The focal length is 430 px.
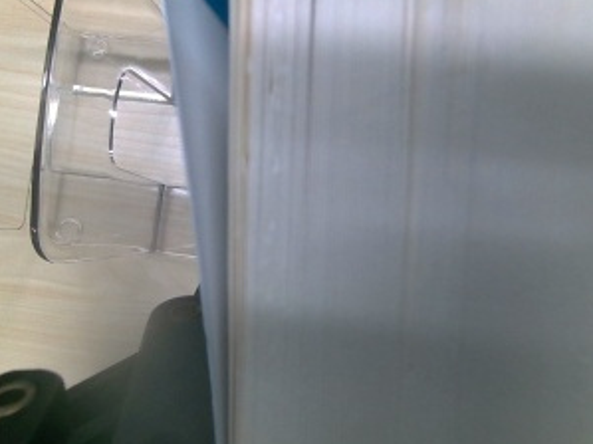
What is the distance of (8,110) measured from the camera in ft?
0.98

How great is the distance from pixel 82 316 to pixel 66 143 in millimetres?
117

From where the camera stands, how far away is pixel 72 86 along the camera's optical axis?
29.4 centimetres

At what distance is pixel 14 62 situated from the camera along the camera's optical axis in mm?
297

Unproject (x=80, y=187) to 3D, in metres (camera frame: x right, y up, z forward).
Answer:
(-0.145, 0.023, 0.292)

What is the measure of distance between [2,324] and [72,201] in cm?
9.6

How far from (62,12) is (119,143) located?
101mm

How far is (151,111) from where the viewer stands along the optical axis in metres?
0.29

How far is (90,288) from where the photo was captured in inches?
11.46

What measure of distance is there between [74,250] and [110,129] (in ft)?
0.28

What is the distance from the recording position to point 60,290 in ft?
0.96

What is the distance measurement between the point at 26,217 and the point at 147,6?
0.540 ft

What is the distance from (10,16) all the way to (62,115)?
8.0 centimetres

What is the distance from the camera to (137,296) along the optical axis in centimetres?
28.8

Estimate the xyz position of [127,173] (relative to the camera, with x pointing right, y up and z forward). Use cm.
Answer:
(-11.2, 3.3, 29.0)

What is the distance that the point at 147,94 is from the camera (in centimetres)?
29.0

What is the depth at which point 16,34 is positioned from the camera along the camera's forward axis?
0.30 m

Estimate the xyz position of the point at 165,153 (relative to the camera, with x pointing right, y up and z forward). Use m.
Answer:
(-0.087, 0.046, 0.288)
